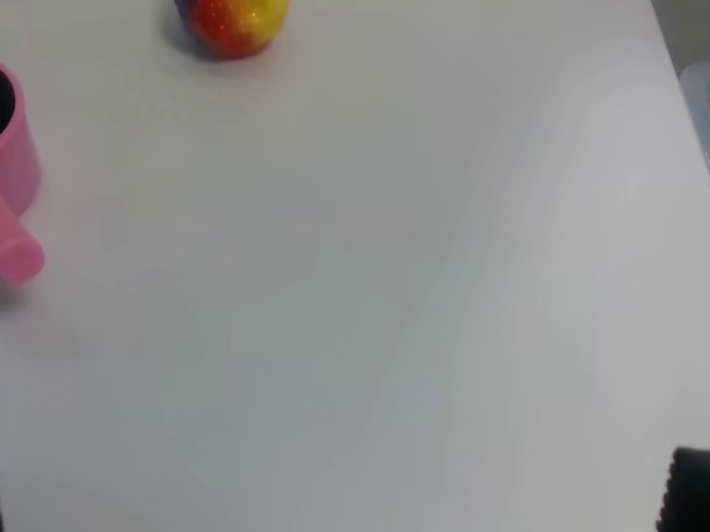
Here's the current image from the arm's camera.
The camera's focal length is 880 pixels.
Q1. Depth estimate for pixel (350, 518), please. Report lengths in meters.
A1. Roughly 0.369 meters from the viewpoint.

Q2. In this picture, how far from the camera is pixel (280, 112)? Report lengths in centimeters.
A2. 51.5 centimeters from the camera.

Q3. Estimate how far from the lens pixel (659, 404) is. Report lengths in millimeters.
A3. 411 millimeters, roughly.

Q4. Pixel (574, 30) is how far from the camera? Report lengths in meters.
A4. Somewhere near 0.575 meters.

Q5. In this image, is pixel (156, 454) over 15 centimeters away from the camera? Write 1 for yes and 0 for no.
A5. 1

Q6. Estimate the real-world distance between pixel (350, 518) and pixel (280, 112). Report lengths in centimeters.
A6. Estimated: 24.7 centimeters.

